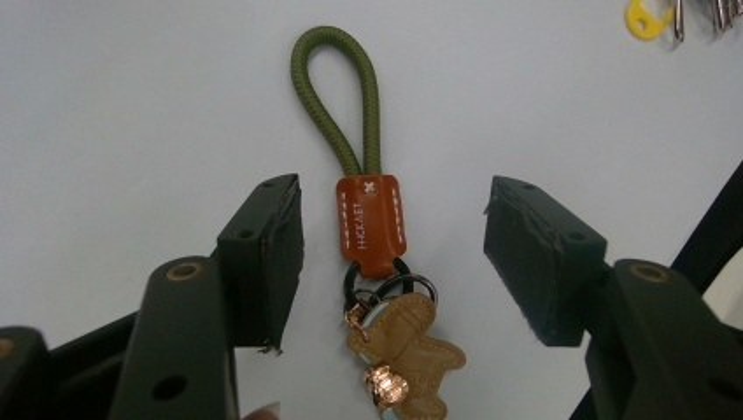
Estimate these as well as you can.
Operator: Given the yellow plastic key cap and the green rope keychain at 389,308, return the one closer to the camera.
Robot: green rope keychain
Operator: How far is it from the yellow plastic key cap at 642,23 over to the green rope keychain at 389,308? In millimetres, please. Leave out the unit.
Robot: 193
